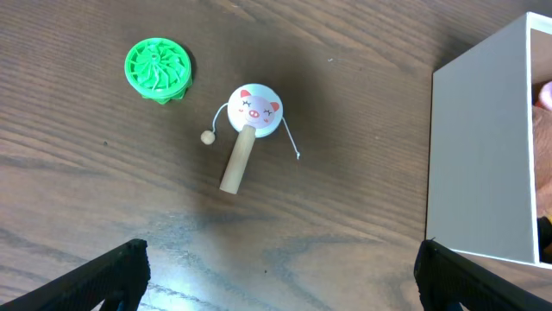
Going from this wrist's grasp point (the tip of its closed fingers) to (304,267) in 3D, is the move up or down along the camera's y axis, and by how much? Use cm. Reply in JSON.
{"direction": "down", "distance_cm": 6.3}

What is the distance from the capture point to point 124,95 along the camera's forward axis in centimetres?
24.2

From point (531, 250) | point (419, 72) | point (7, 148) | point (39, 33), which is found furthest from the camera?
point (419, 72)

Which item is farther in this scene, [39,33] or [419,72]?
[419,72]

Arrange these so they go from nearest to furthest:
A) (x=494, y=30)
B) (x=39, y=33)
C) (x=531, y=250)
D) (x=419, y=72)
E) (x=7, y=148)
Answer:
(x=531, y=250), (x=7, y=148), (x=39, y=33), (x=419, y=72), (x=494, y=30)

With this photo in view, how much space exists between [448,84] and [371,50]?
0.085 metres

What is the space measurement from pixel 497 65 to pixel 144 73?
285 millimetres

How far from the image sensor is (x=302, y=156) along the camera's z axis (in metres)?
0.262

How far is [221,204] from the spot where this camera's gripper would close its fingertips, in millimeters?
153

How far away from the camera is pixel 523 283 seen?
0.280 meters

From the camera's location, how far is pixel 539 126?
0.749 ft

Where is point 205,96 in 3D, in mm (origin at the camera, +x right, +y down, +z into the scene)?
(-66, -54, 256)

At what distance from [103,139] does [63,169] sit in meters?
0.038

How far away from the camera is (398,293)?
0.836ft

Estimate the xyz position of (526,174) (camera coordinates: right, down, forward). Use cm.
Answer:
(16.3, 1.2, 18.2)

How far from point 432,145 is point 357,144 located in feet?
0.263

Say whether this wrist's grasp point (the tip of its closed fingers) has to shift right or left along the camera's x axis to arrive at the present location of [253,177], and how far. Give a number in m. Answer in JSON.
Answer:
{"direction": "left", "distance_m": 0.021}

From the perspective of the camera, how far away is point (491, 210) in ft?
0.663

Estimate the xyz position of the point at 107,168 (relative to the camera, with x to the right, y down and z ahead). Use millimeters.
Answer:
(-140, 10, 229)

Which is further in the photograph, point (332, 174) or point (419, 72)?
point (419, 72)

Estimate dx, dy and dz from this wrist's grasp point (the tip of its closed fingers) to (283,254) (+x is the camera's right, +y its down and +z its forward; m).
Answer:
(0.005, 0.051, 0.147)

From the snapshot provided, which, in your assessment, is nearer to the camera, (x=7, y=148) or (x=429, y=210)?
(x=7, y=148)

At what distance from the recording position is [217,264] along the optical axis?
23.1 centimetres

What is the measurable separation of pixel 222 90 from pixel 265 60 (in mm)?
52

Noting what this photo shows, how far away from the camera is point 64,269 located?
0.210 m

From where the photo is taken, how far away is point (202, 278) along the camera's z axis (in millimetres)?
227

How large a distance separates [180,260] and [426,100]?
289 mm
